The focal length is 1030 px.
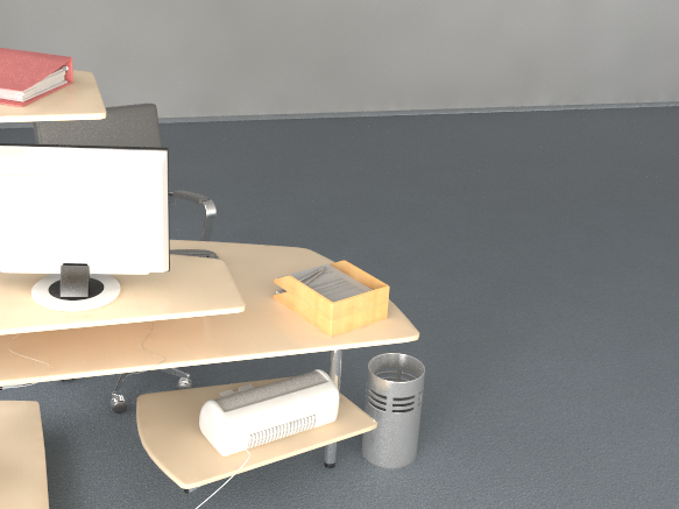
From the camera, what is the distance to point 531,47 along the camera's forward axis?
8.02 metres

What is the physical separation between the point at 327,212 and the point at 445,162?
127cm

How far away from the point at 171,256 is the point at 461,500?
4.40 feet

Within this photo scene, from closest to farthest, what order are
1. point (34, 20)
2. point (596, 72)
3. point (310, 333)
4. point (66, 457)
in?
point (310, 333)
point (66, 457)
point (34, 20)
point (596, 72)

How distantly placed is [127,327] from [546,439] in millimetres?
1756

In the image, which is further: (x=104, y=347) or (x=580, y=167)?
(x=580, y=167)

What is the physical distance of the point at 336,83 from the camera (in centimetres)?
767

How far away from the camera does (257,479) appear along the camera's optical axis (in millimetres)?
3682

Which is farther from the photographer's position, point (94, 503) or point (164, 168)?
point (94, 503)

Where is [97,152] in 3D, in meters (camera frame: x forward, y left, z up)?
(2.87, 0.67, 0.28)

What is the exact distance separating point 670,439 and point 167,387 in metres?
2.02

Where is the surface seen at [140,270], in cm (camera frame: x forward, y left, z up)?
(298, 57, -5)

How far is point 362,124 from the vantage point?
7632mm

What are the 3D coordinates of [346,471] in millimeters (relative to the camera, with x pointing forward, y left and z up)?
(3750, -26, -787)

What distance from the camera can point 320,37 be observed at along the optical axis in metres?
7.49

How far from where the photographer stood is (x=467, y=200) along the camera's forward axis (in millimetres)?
6314

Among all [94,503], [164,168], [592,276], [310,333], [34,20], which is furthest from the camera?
[34,20]

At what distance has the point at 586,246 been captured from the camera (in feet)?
18.9

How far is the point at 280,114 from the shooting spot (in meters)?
7.63

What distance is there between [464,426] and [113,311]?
5.55 ft

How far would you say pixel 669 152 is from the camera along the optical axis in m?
7.44

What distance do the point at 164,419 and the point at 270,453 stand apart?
404 millimetres

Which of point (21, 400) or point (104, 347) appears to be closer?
point (104, 347)
